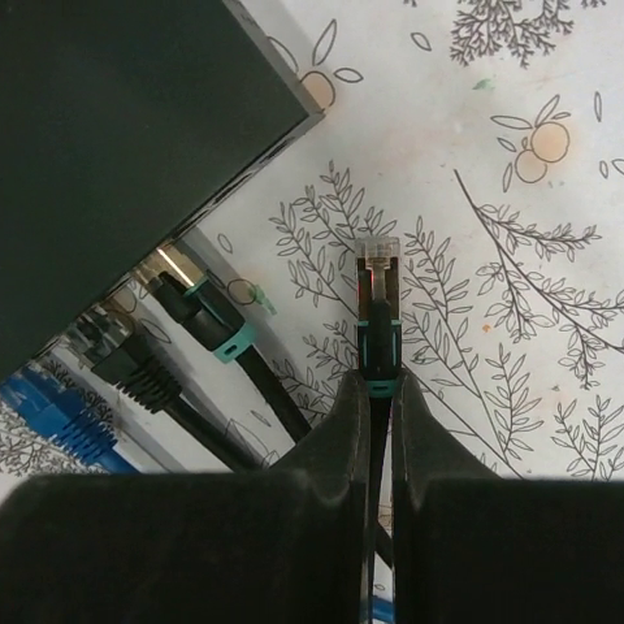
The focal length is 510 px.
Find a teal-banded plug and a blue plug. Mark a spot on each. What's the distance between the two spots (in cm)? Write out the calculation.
Teal-banded plug: pixel (378, 254), depth ≈ 13.0 cm
Blue plug: pixel (52, 408), depth ≈ 14.6 cm
Gap in the image plane ≈ 10.3 cm
Depth gap = 14.6 − 13.0 = 1.6 cm
Distance = √(gap in the image plane² + depth gap²) = √(10.3² + 1.6²) = 10.4 cm
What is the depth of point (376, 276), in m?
0.131
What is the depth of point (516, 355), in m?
0.153
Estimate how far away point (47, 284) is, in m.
0.122
